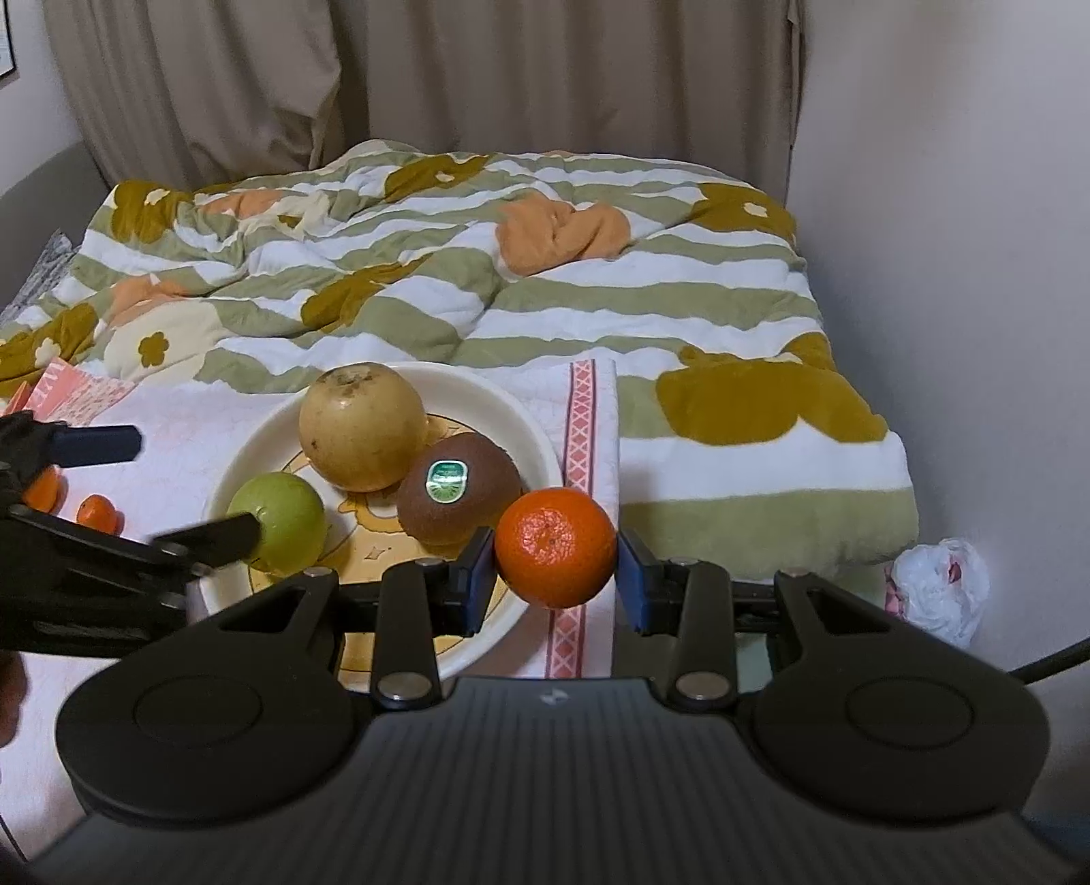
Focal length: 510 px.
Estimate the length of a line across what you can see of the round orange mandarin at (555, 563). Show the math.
Physical size ≈ 3.3 cm
Edges: (555, 488), (555, 609)
Apparent size = 609 - 488 = 121 px
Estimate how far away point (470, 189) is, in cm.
95.4
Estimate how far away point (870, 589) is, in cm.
45.1
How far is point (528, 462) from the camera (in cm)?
26.4
